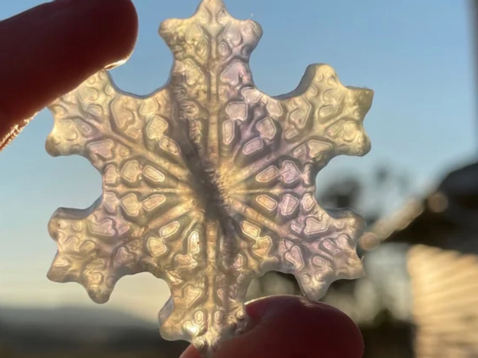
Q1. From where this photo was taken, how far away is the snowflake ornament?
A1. about 140 millimeters

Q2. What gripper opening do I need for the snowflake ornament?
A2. about 48 millimeters

